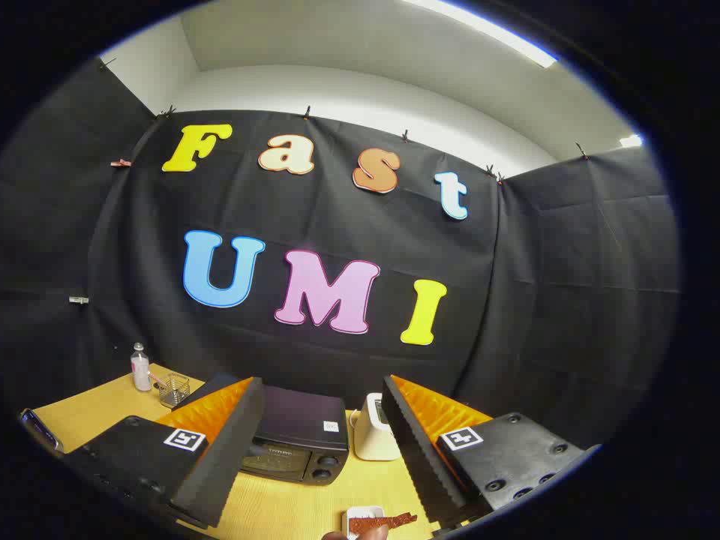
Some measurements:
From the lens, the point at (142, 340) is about 62.4 cm away.
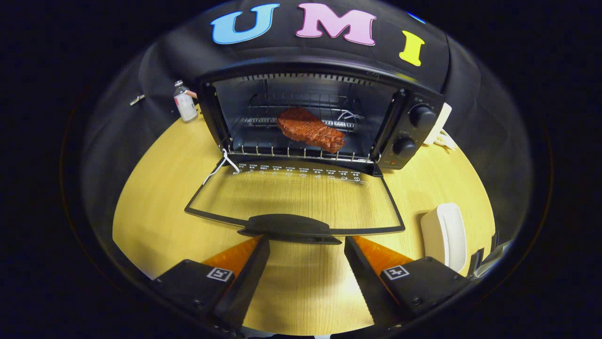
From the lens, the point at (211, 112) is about 16.0 cm away.
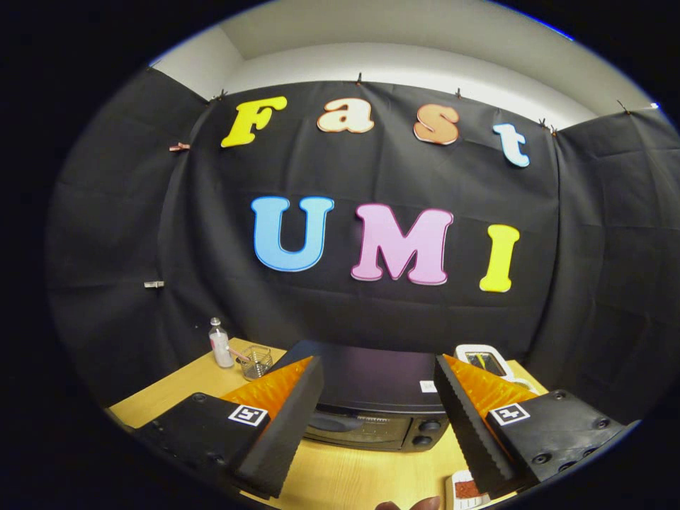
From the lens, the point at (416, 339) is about 76.8 cm away.
